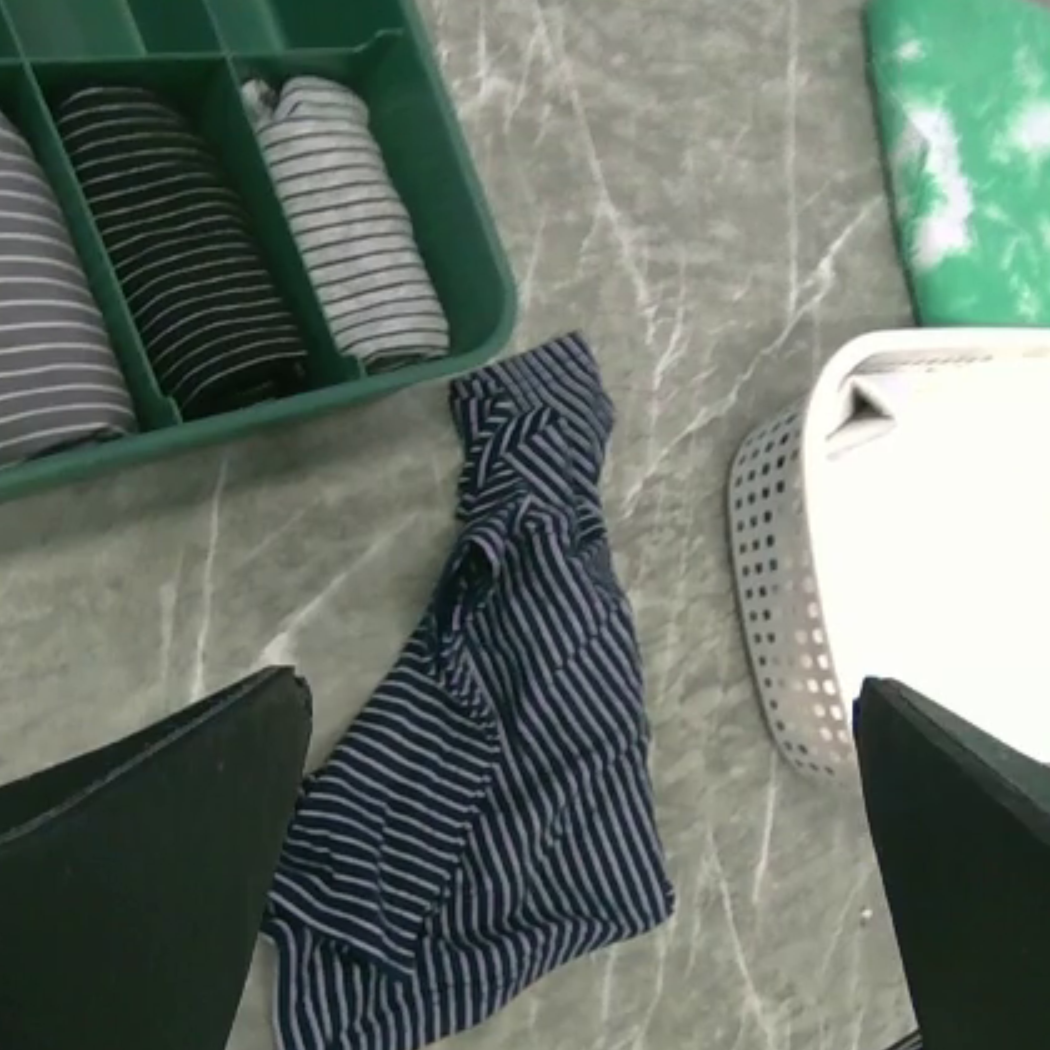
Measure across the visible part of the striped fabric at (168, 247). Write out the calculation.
Physical size ≈ 4.5 cm
Endpoints: (116, 269), (246, 217)
Size in pixels = √((246 - 116)² + (269 - 217)²) = 140 px
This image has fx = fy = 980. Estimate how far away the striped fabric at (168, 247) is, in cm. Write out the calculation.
Depth = focal length · physical size / size in pixels = 980 · 4.5 / 140 = 31.5 cm
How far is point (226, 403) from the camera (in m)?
0.309
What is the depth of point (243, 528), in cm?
36.3
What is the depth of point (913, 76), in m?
0.590
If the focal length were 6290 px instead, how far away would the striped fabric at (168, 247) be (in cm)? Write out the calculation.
Depth = focal length · physical size / size in pixels = 6290 · 4.5 / 140 = 202.2 cm
